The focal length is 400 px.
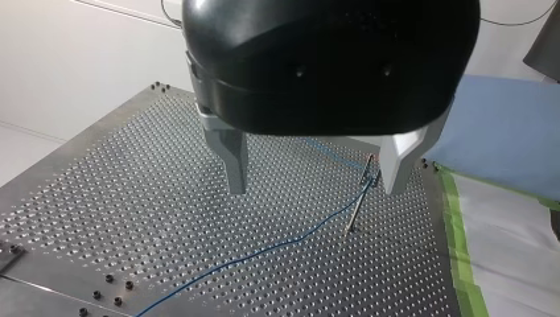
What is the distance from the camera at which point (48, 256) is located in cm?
57.3

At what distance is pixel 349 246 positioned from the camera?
2.415 ft

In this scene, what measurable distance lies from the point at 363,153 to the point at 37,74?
1513 millimetres

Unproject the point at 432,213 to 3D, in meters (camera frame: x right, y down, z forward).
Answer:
(0.328, 0.094, 0.892)

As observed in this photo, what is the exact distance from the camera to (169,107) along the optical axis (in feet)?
3.382

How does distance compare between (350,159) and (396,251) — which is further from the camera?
(350,159)

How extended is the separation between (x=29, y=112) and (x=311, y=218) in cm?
169.8

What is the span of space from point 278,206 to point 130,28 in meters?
1.146

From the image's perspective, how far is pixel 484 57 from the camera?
1.536 metres

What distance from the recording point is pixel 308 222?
30.28 inches

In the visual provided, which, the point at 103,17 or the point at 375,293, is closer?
the point at 375,293

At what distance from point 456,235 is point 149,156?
2.160 feet

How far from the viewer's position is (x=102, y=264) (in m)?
0.582

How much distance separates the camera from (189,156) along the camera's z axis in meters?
0.866

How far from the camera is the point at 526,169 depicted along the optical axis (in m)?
1.203

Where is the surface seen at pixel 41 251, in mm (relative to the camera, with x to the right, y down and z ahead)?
(-348, 115, 577)

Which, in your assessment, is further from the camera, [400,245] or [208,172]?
[208,172]
